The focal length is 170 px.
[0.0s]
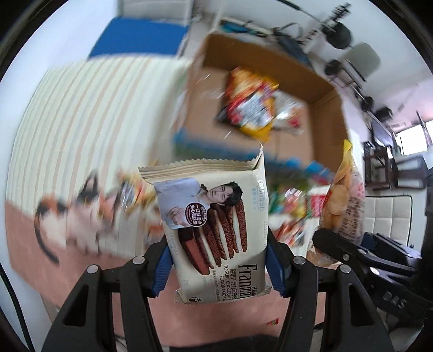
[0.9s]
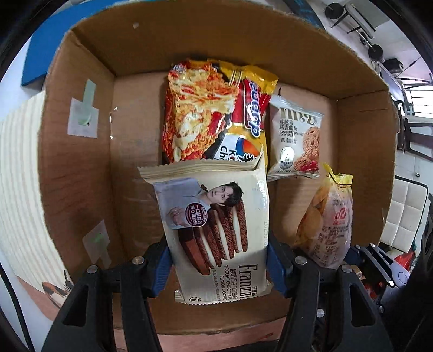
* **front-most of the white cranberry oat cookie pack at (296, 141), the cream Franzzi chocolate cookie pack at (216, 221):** the cream Franzzi chocolate cookie pack
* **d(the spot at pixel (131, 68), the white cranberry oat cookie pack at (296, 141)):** 0.200 m
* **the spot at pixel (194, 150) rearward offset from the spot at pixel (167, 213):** 0.055 m
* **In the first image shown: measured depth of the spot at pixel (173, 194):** 0.085 m
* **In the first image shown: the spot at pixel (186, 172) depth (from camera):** 0.088 m
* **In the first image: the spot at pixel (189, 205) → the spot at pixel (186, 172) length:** 0.017 m
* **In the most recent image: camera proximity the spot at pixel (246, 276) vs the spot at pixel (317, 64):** the spot at pixel (246, 276)
